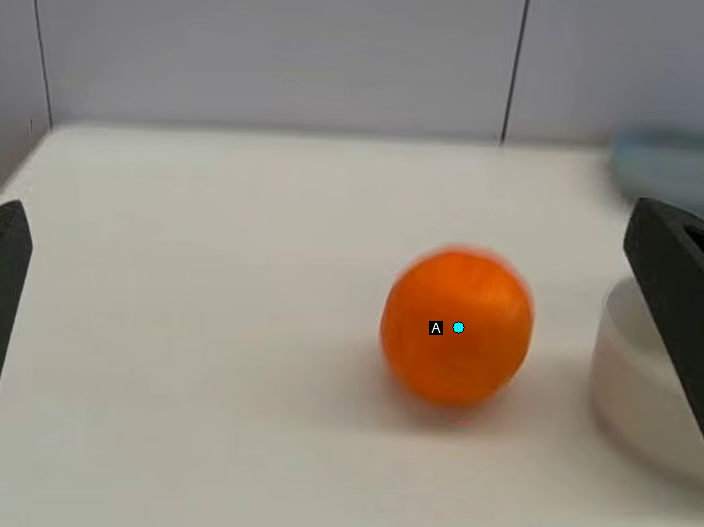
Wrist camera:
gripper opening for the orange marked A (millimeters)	72
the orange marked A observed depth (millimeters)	370
